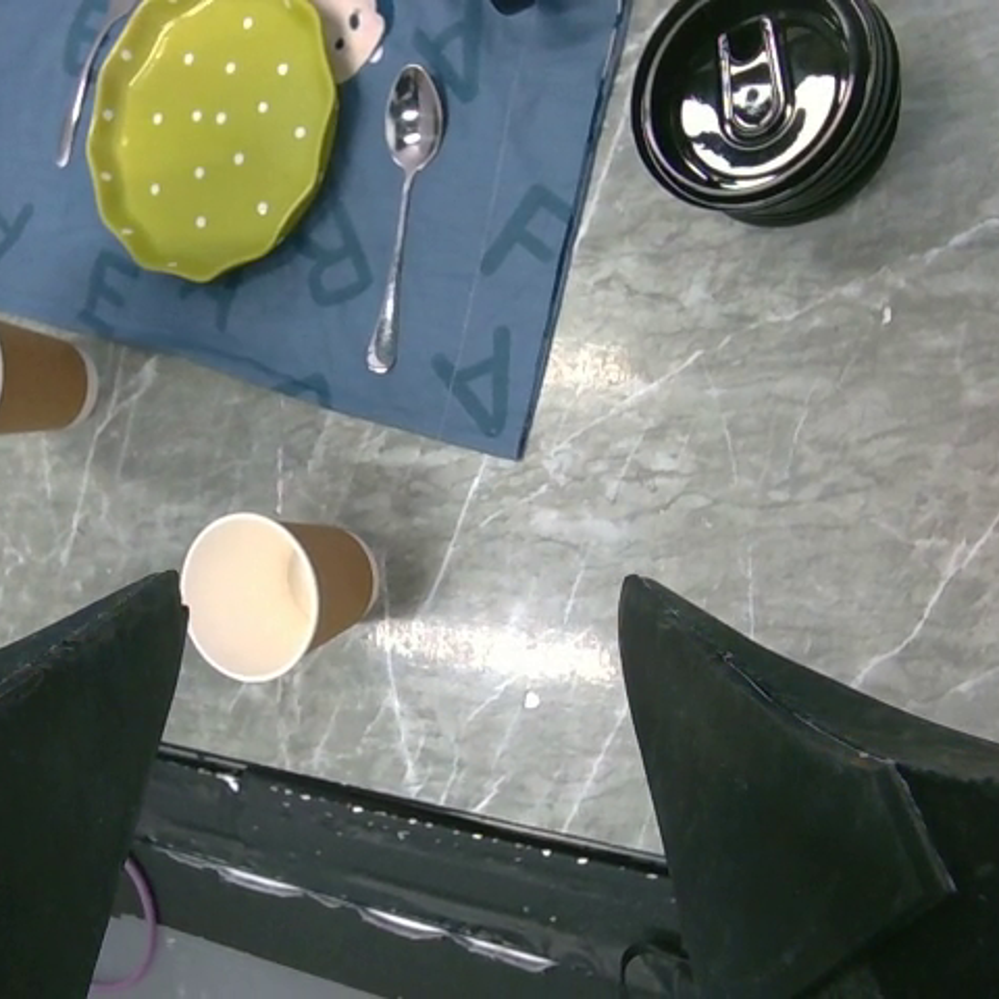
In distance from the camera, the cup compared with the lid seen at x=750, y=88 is farther.
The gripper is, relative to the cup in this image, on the right.
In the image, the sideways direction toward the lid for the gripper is right.
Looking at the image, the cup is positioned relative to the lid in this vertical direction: down.
